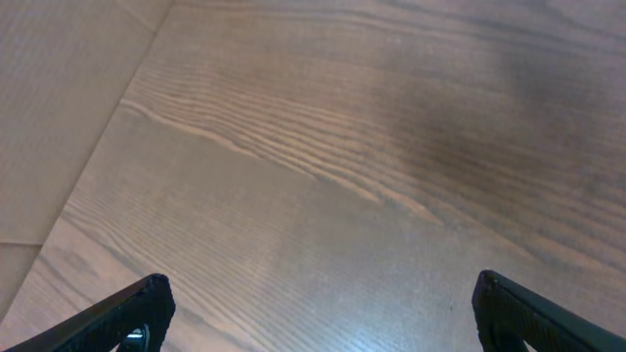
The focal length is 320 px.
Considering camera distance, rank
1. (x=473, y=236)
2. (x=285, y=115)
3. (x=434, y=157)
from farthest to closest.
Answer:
1. (x=285, y=115)
2. (x=434, y=157)
3. (x=473, y=236)

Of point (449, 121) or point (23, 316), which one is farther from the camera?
point (23, 316)

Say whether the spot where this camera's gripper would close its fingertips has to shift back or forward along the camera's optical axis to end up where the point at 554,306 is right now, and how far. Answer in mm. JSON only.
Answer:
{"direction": "back", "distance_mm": 25}

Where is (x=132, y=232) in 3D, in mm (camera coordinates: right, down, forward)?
(-244, 74, 421)

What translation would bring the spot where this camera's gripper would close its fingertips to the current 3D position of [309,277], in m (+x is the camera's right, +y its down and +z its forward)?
(-0.005, 0.068, 0.225)

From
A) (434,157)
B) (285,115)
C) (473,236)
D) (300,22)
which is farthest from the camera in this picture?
(300,22)

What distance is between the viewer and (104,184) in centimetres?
46.6

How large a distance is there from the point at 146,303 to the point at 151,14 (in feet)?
1.840

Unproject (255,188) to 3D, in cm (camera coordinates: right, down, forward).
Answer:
(-6.9, 1.4, 37.1)

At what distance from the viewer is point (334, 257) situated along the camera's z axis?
317 mm

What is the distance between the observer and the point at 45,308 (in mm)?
441

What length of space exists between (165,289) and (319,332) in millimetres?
243

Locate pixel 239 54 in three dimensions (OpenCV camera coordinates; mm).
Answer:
(-106, -170, 440)

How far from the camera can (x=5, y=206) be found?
432mm

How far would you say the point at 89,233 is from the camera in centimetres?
45.0

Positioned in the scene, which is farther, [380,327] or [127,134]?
[127,134]

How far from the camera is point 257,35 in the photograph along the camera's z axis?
0.438 meters

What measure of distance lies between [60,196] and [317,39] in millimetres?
451

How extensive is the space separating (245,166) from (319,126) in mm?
101

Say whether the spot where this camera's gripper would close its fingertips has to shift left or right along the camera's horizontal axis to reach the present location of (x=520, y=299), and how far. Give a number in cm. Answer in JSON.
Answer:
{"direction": "right", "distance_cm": 4.9}

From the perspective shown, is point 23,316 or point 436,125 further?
point 23,316

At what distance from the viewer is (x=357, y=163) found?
13.19 inches

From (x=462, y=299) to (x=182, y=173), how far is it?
35.2 cm

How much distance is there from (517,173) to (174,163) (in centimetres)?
39.8

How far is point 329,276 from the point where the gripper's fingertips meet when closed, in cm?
22.8

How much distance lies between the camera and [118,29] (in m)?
0.475

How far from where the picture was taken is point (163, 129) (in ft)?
1.484
